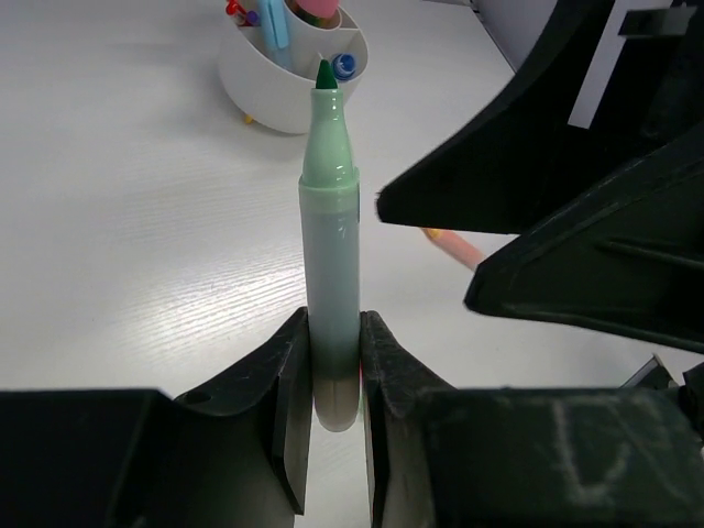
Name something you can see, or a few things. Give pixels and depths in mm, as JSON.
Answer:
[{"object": "orange-pink pen", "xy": [453, 246], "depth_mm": 516}, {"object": "pale green marker", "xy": [330, 231], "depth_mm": 100}]

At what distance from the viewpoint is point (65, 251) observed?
0.332 m

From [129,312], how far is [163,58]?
0.286 metres

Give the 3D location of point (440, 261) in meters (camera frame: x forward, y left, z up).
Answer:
(0.506, -0.100, 0.011)

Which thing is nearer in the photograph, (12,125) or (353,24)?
(12,125)

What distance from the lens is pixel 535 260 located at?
0.105 metres

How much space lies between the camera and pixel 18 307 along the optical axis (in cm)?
30.3

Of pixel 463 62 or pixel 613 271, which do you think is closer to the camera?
pixel 613 271

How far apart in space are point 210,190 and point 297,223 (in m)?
0.090

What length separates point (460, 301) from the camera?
1.618ft

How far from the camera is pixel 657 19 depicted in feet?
0.516

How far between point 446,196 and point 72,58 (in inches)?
16.70

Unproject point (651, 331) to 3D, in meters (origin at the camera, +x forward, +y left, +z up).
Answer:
(0.119, -0.083, -0.017)

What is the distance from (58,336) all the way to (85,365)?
0.029 metres

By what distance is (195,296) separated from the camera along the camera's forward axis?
0.362 metres

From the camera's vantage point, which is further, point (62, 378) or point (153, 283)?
point (153, 283)

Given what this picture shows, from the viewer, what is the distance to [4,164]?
34.0 cm

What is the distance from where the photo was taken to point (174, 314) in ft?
1.145
